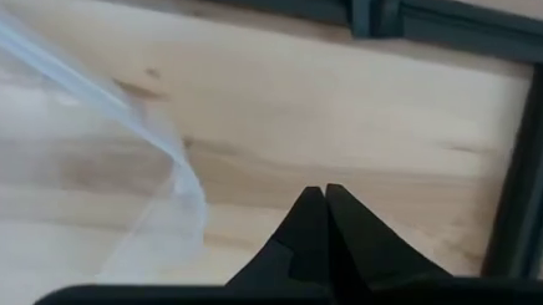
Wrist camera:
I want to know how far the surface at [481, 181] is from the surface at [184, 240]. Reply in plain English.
I'd say 0.170 m.

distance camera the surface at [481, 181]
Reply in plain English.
Roughly 0.232 m from the viewpoint.

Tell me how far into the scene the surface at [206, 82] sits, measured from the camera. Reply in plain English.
Somewhere near 0.193 m.

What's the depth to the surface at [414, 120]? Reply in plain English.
Roughly 0.216 m.

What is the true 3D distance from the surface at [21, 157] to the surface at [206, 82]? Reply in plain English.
Close to 0.091 m.

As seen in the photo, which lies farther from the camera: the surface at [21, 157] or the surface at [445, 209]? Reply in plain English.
The surface at [445, 209] lies farther out.

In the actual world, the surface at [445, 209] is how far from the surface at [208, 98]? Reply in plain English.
Approximately 0.148 m.

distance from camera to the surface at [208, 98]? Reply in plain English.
About 0.195 m.

